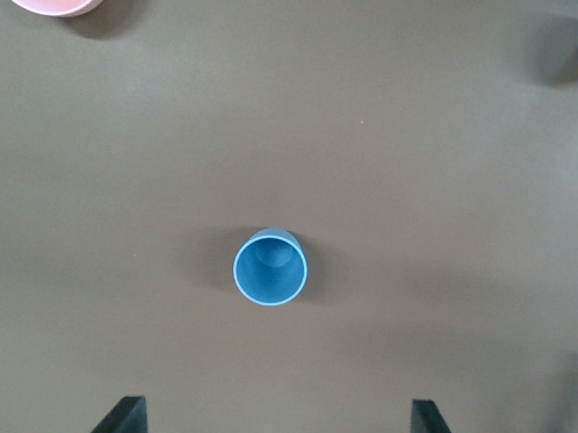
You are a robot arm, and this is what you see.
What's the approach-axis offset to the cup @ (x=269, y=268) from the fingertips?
Roughly 42cm
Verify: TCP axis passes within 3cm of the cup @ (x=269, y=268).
Nope
